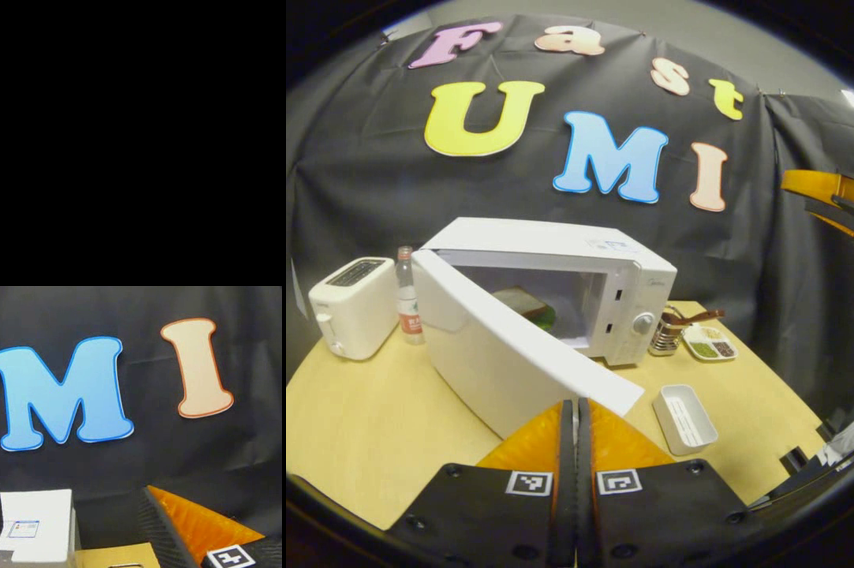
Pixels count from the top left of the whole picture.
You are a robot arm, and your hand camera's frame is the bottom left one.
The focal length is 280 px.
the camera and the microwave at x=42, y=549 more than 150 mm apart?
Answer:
Yep.
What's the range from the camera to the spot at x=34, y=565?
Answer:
33.1 cm.
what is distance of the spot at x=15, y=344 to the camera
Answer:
62.9 cm.
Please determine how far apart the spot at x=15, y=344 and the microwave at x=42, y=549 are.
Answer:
56.4 cm.
